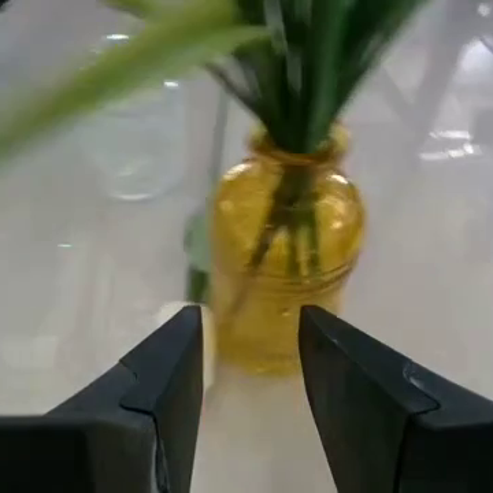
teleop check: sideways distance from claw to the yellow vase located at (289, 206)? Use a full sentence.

Compared with the fingertips, the yellow vase located at (289, 206) sits off to the side by 1.9 cm to the right.

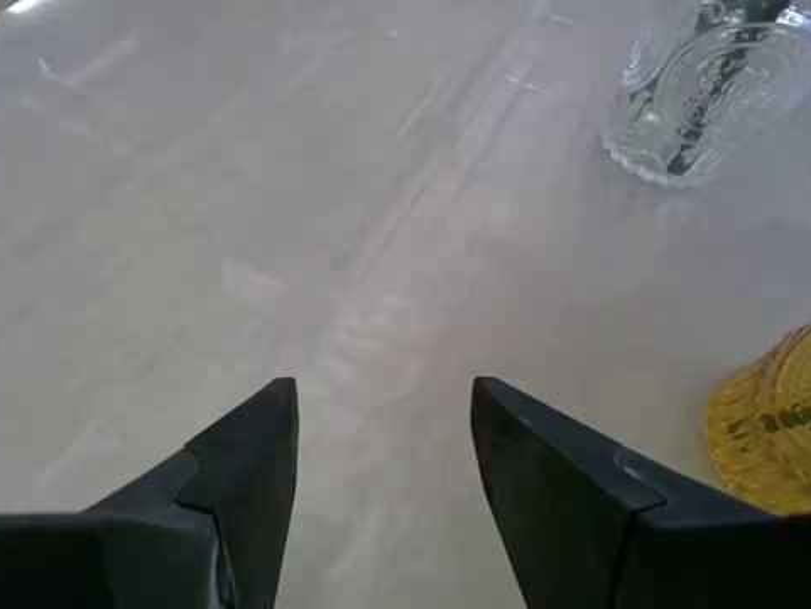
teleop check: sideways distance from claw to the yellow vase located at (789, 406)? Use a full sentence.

Compared with the fingertips, the yellow vase located at (789, 406) sits off to the side by 11.5 cm to the right.

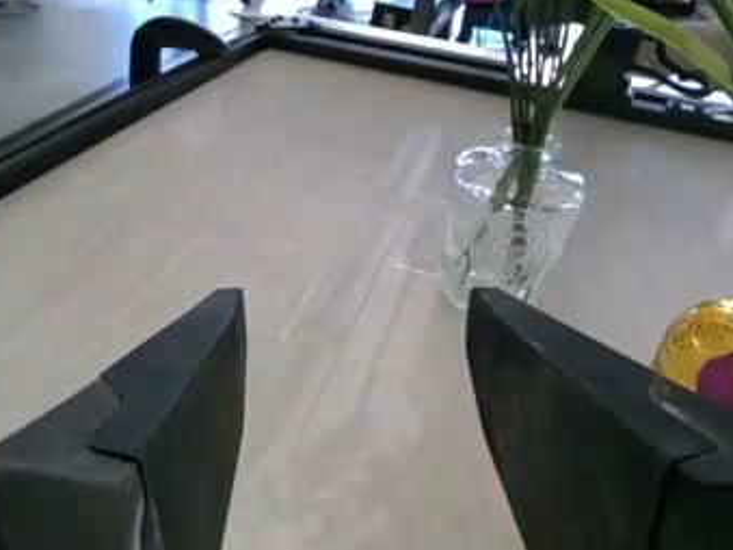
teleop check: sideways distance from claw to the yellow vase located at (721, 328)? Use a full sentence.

Compared with the fingertips, the yellow vase located at (721, 328) sits off to the side by 13.5 cm to the right.

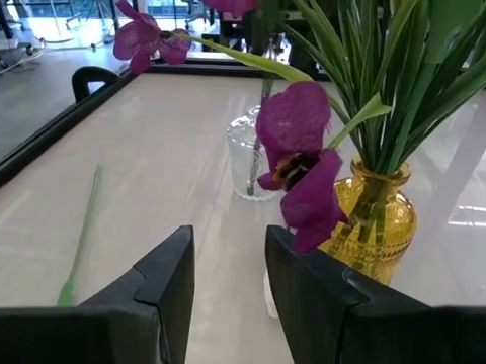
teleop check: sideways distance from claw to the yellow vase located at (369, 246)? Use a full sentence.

Compared with the fingertips, the yellow vase located at (369, 246) sits off to the side by 10.4 cm to the right.

